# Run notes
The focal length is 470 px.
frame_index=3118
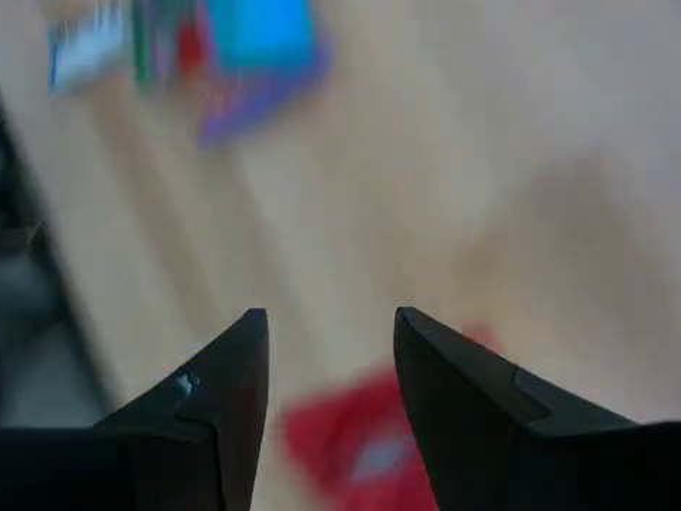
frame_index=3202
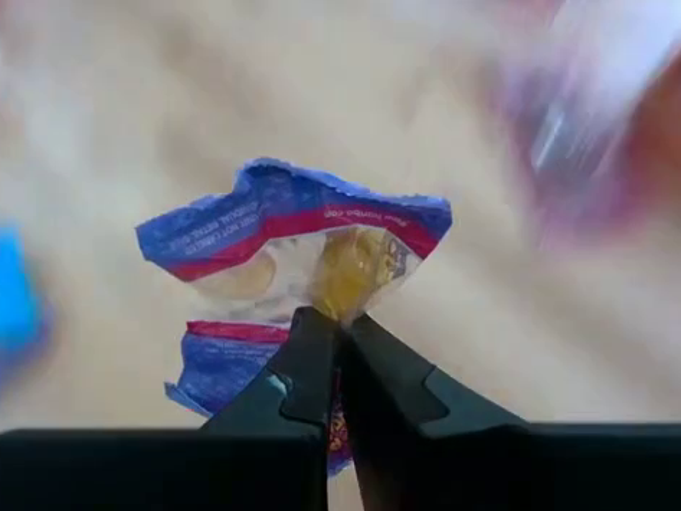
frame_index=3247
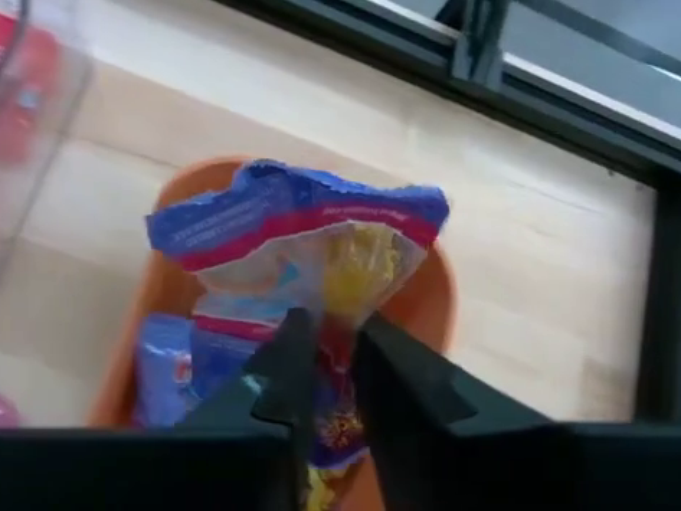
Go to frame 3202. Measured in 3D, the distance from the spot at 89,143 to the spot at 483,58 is 9.7 inches.
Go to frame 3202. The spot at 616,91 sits 10.5 inches from the camera.
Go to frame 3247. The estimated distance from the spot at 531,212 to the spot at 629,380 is 3.8 inches.
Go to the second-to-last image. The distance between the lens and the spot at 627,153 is 9.9 inches.
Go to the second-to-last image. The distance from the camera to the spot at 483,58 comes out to 11.1 inches.
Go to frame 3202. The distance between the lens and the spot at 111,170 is 10.9 inches.
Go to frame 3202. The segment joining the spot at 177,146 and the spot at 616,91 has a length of 9.8 inches.
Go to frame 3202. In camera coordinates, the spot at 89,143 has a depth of 11.2 inches.
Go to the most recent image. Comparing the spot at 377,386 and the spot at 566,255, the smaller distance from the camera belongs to the spot at 377,386.
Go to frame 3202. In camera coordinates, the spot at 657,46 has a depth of 10.8 inches.
